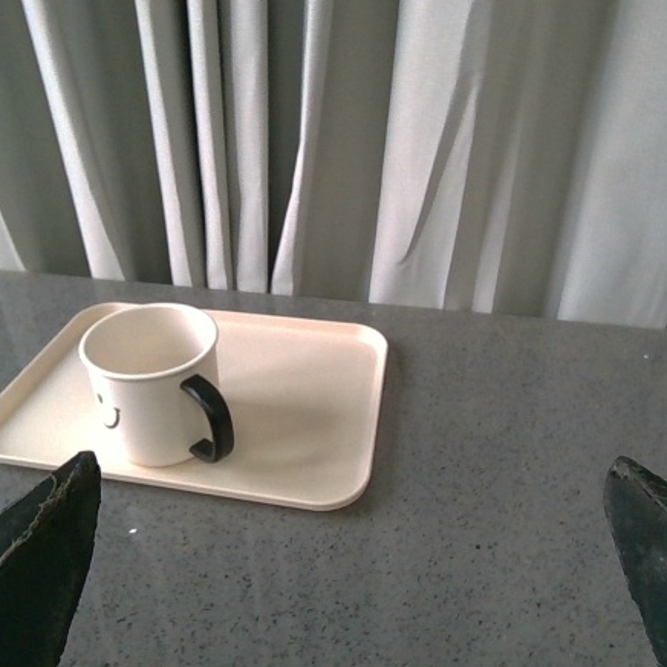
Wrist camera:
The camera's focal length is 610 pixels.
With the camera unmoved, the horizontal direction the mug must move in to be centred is right.
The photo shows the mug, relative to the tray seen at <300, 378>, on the left.
